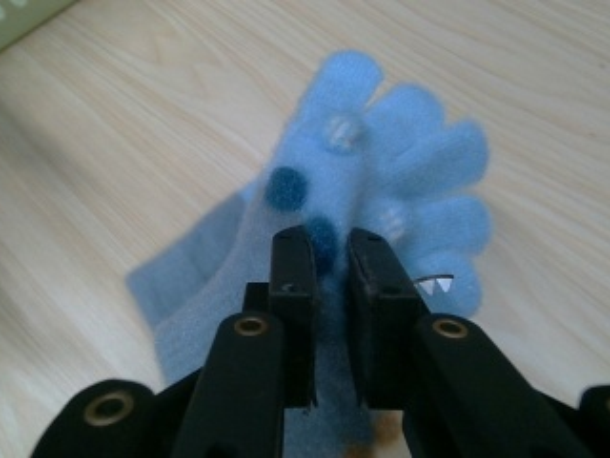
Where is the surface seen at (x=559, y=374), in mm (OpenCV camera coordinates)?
(106, 61, 178)

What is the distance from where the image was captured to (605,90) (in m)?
0.23

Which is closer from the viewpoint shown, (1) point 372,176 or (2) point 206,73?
(1) point 372,176

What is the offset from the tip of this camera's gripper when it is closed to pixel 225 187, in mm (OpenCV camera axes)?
(-44, -28, 100)

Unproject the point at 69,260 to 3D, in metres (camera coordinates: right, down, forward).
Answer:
(-0.116, 0.015, 0.197)

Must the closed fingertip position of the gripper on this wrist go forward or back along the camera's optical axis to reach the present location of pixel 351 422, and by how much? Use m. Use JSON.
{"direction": "back", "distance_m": 0.034}

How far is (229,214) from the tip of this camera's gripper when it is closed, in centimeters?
8.7

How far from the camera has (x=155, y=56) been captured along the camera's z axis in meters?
0.25

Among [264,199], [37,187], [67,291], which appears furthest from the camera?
[37,187]

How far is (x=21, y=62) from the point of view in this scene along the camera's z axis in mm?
246

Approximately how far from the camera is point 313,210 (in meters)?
0.09

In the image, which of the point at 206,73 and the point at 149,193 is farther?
the point at 206,73

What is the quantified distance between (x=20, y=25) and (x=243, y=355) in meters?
0.28

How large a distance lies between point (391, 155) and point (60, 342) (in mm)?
170

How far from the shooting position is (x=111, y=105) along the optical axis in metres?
0.23

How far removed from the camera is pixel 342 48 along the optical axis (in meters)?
0.25

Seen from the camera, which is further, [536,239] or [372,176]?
[536,239]

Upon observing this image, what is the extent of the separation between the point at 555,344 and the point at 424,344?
151 millimetres

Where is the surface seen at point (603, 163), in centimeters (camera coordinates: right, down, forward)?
(15.0, -3.3, 21.6)

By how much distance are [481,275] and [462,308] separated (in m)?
0.10

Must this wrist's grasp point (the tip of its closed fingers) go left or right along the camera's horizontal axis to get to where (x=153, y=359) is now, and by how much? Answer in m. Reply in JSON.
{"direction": "left", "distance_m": 0.070}

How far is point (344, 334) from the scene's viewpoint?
88mm

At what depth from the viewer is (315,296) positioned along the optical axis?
72mm

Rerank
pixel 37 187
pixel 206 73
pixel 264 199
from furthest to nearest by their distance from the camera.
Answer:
pixel 206 73, pixel 37 187, pixel 264 199

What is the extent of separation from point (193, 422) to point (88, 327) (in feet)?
0.54

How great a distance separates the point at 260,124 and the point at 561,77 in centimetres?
17.0

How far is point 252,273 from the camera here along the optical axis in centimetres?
9.3
